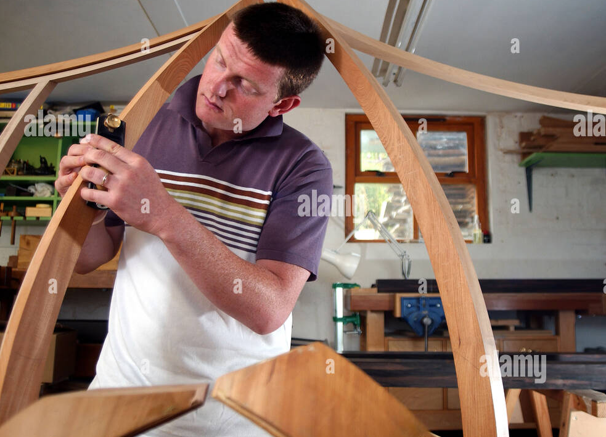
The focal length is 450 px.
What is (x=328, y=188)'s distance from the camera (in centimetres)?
105

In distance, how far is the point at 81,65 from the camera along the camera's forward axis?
0.92 metres

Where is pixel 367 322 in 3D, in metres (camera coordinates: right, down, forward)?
(0.52, 0.83, 3.53)

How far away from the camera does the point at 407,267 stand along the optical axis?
3914 millimetres

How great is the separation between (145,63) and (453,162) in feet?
9.83

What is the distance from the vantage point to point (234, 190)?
1027 mm

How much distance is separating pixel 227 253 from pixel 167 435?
1.32 ft

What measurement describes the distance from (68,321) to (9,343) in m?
4.11

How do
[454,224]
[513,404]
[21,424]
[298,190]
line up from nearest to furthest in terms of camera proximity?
[21,424] → [454,224] → [298,190] → [513,404]

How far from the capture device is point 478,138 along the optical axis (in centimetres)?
450

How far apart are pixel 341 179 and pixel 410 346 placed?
1.74 meters

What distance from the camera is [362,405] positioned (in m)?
0.37

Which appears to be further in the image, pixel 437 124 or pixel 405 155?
pixel 437 124

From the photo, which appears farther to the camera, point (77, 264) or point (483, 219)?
point (483, 219)

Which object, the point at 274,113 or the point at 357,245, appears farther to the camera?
the point at 357,245

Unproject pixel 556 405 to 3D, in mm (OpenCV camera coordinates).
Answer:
(2132, 1571, 3596)

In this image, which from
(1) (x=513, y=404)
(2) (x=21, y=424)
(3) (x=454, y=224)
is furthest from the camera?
(1) (x=513, y=404)

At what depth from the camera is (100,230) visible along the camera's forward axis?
990 millimetres

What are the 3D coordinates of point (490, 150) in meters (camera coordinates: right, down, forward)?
(1.89, -0.68, 4.45)

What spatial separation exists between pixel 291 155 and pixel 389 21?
2.50m

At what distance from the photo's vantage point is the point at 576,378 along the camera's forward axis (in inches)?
76.1

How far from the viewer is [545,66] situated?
143 inches

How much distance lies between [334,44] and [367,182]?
3.51 metres
